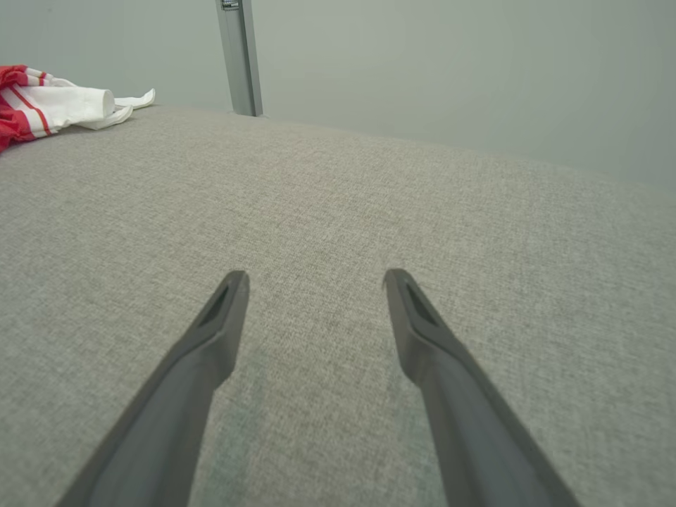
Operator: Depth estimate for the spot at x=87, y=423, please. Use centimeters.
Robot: approx. 9.6cm
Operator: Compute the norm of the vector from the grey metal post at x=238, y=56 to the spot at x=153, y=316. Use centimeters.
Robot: approx. 62.9cm
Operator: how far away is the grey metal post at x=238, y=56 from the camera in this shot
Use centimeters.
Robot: approx. 61.3cm
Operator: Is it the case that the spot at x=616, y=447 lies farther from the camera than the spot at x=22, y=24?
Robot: no
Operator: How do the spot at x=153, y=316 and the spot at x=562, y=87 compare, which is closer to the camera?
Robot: the spot at x=153, y=316
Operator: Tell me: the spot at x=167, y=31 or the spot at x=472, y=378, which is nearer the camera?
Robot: the spot at x=472, y=378
